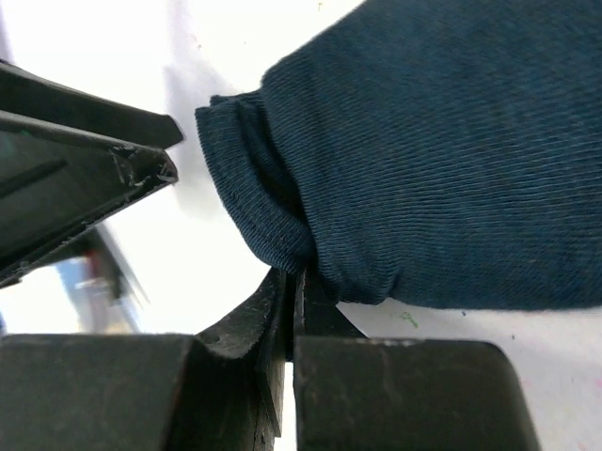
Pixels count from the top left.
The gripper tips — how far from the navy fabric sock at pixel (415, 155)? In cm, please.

about 8cm

